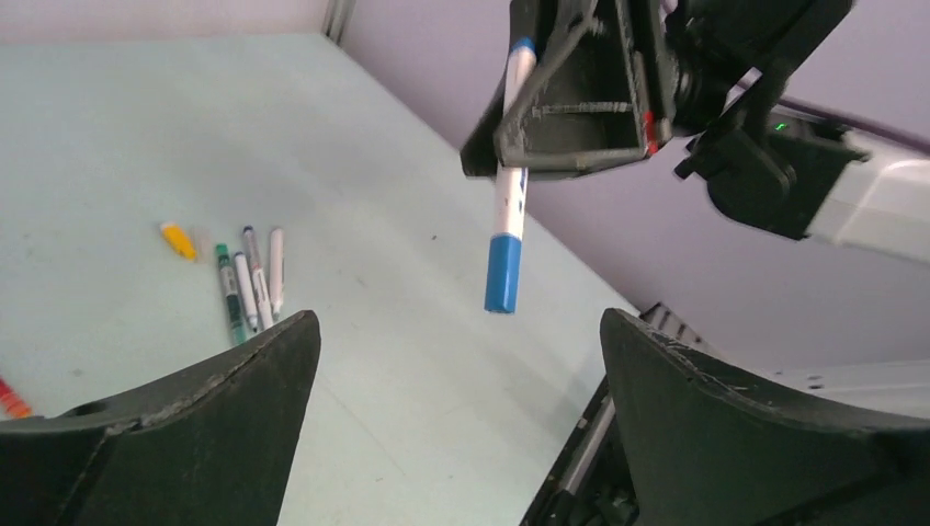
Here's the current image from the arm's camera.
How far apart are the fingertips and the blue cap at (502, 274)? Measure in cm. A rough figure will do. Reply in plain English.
The gap from the gripper tips to the blue cap at (502, 274) is around 4 cm.
